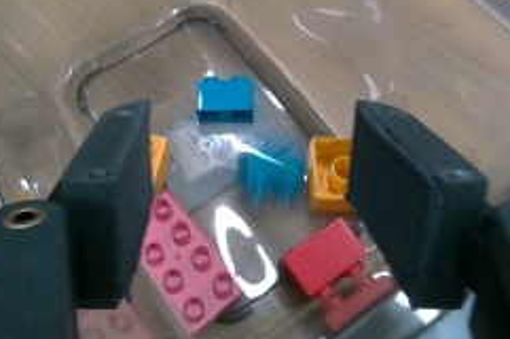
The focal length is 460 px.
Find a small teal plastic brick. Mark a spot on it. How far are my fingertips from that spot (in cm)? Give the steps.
Where the fingertips would meet: at (251, 134), depth ≈ 11.2 cm
Small teal plastic brick: at (223, 94), depth ≈ 26.0 cm
Forward = object depth − fingertip depth = 26.0 − 11.2 = 14.8 cm
Right of the fingertips ≈ -0.4 cm
Down from the fingertips ≈ -1.4 cm
Total distance = √(forward² + right² + down²) = √(14.8² + (-0.4)² + (-1.4)²) = 14.9 cm
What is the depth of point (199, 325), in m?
0.21
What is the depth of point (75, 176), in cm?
7.3
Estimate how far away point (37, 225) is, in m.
0.07
